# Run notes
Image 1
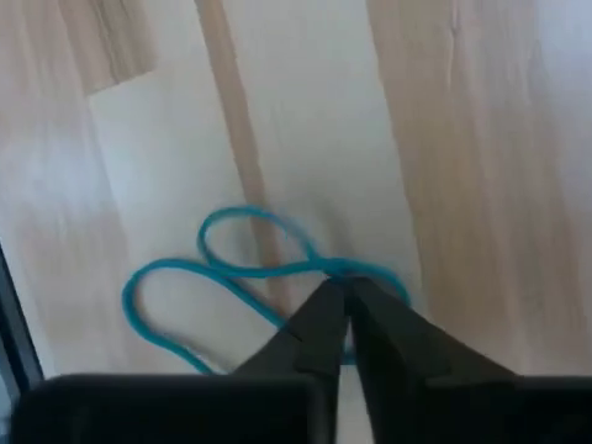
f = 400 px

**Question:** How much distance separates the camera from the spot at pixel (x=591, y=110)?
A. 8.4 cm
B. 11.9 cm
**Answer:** A

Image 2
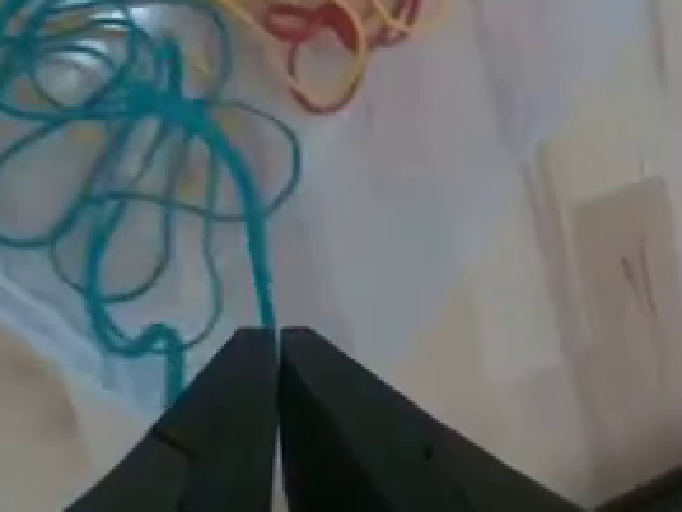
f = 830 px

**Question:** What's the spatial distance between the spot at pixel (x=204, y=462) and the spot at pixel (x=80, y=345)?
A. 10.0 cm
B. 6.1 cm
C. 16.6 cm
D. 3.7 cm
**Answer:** C

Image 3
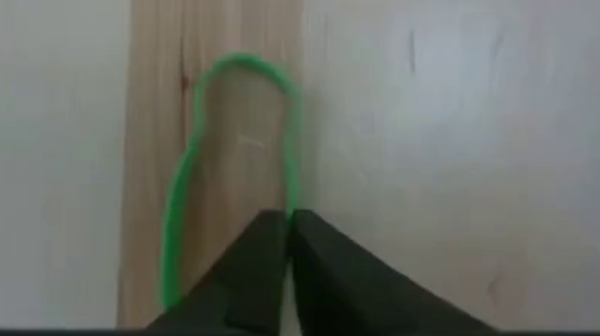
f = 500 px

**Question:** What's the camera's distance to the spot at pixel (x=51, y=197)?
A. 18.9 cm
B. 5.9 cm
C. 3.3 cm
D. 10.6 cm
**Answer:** D

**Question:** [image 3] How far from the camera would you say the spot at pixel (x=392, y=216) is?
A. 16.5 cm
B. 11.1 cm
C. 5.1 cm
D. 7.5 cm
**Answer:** B

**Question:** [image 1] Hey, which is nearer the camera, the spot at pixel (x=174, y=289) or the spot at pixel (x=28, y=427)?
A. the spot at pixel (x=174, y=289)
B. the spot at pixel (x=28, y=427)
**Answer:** B

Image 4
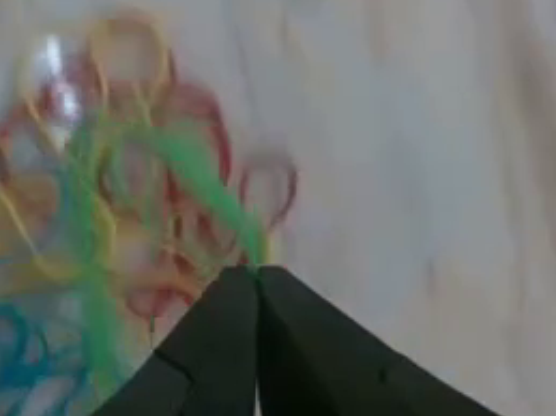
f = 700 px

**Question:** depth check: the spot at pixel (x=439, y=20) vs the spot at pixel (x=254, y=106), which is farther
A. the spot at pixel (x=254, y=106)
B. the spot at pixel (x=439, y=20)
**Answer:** B

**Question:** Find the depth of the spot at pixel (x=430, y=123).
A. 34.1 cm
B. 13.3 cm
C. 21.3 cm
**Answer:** A

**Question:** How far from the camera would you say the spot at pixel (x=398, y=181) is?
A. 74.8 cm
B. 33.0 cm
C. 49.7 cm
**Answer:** B

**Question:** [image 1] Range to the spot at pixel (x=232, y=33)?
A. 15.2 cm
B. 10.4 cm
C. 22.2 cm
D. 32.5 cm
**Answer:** B

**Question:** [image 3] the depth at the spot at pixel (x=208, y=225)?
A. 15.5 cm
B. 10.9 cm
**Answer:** B

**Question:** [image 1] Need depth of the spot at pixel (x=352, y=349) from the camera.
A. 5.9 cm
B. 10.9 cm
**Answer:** B

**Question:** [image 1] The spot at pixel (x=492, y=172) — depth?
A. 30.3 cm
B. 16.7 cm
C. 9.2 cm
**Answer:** C

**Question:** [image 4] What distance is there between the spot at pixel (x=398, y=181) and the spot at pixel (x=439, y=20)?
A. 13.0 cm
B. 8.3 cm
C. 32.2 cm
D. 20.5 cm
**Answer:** B

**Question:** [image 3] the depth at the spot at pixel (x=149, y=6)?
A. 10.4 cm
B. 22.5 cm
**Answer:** A

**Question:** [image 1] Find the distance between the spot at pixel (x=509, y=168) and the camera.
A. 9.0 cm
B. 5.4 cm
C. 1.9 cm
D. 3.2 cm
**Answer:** A

